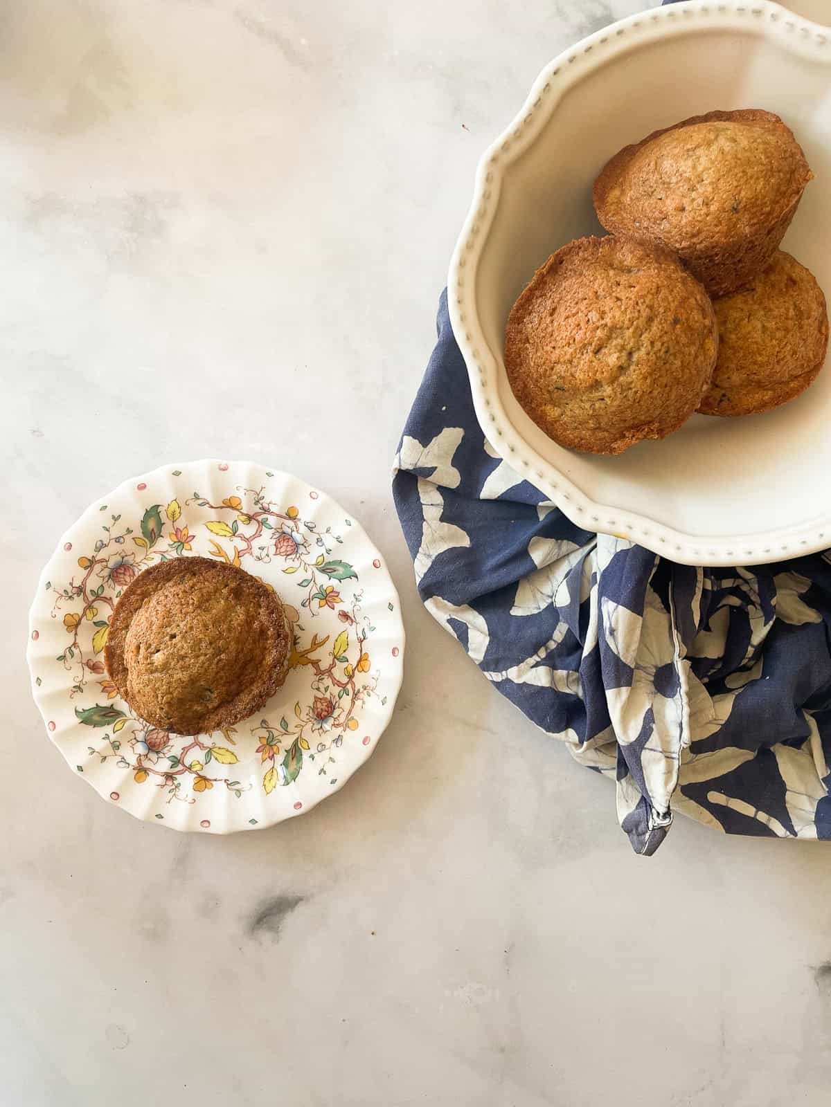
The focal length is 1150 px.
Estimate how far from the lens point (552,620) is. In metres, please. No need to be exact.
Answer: about 0.47 m
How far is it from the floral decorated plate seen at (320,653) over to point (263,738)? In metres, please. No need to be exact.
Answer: about 0.04 m
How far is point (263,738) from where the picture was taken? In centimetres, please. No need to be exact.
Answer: about 48 cm
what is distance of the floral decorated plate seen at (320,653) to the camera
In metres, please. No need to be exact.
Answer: about 0.48 m
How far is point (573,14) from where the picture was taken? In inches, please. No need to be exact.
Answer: about 19 in
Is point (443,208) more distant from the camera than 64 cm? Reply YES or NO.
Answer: NO
